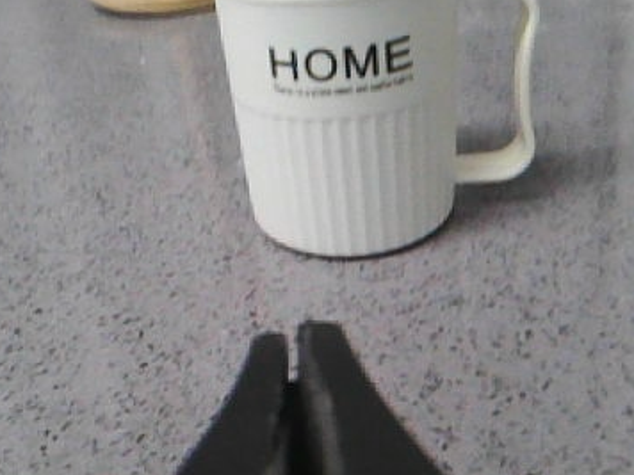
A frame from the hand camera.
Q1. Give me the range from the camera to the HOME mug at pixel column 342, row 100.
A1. 27.0 cm.

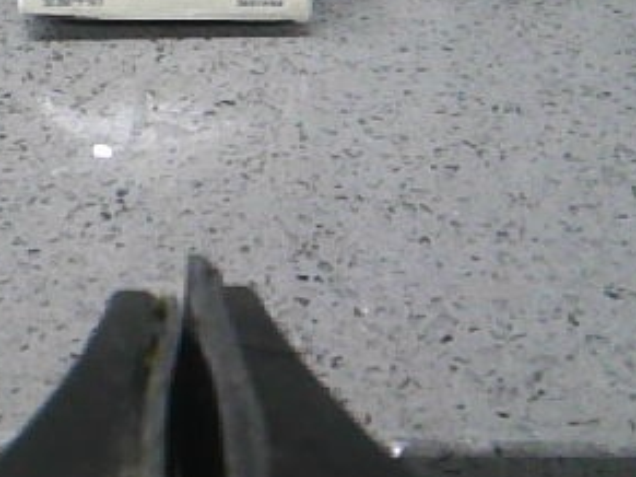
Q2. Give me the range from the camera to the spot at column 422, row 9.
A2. 29.1 cm.

